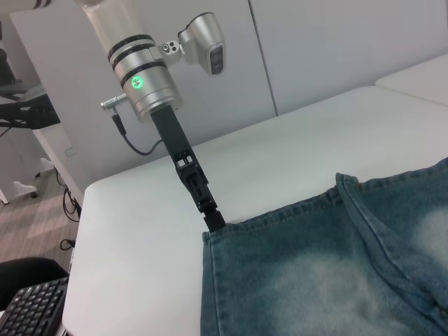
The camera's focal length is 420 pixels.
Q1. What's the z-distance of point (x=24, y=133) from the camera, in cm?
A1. 284.7 centimeters.

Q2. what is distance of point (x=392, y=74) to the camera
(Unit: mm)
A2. 907 millimeters.

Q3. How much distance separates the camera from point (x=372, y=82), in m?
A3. 0.904 meters.

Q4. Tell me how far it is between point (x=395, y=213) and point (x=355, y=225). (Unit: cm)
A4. 4.8 centimeters.

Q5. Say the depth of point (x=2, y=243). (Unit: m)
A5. 2.269 meters.

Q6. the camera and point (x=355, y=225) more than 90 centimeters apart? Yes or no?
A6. No.

